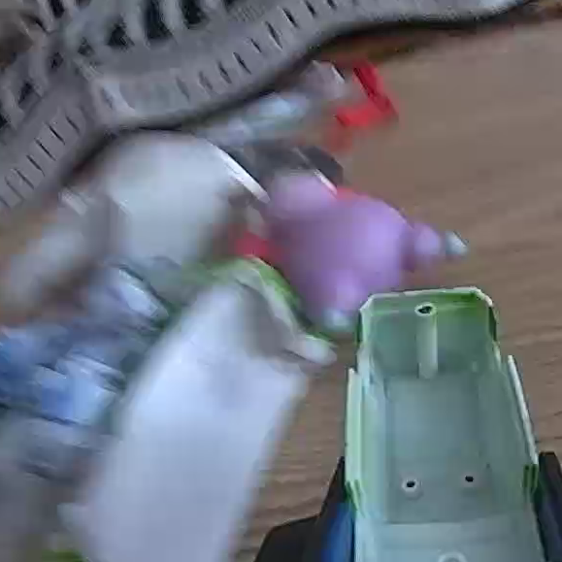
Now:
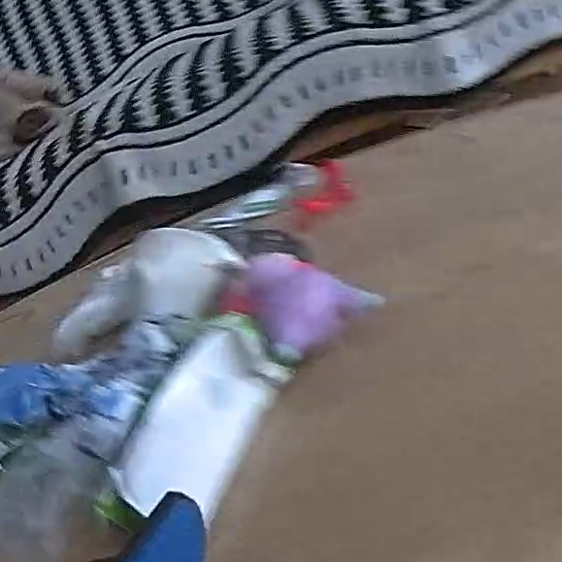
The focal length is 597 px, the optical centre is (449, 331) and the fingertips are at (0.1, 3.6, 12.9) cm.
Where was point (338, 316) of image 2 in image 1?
[403, 269]
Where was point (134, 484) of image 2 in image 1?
[103, 527]
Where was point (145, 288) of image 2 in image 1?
[118, 220]
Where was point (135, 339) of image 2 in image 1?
[103, 296]
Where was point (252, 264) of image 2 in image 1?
[274, 191]
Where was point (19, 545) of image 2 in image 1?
out of view
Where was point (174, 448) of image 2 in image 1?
[163, 471]
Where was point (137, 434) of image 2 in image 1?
[107, 448]
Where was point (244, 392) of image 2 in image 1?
[269, 383]
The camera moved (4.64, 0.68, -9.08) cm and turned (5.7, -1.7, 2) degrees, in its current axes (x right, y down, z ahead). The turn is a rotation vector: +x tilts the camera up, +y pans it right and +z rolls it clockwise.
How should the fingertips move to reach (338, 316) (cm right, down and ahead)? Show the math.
Match in image 1: (403, 269)
Lens distortion: small
Without the rotation = (403, 269) rotated by (-5.7, 1.7, -2) degrees = (420, 330)
Shift in x = 420 − 338 = 82 px
Pixels from centre = 420 − 449 = -29 px
Depth = (focal length × move right − pixels from centre × move ahead) ÷ shift = (597 × 4.64 − (-29) × (-9.08)) ÷ 82 = (2770.08 − 263.32) ÷ 82 = 2506.76 ÷ 82 = 30.6 cm
Right of the camera = (x − centre x) × depth ÷ focal length = (338 − 449) × 30.6 ÷ 597 = -5.7 cm
Down from the camera = (y − centre y) × depth ÷ focal length = (316 − 331) × 30.6 ÷ 597 = -0.8 cm
Offset = (right, down, depth) − fingertips = (-5.7, -0.8, 30.6) − (0.1, 3.6, 12.9) = (-5.8, -4.4, 17.7) cm
Between the fingers? no
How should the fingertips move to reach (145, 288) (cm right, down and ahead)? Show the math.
Match in image 1: (118, 220)
Lens distortion: too large to triangulate
Depth ≈ 30.7 cm
Right of the camera ≈ -17.3 cm
Down from the camera ≈ -2.4 cm
Offset = (right, down, depth) − fingertips = (-17.3, -2.4, 30.7) − (0.1, 3.6, 12.9) = (-17.4, -6.0, 17.8) cm
Between the fingers? no
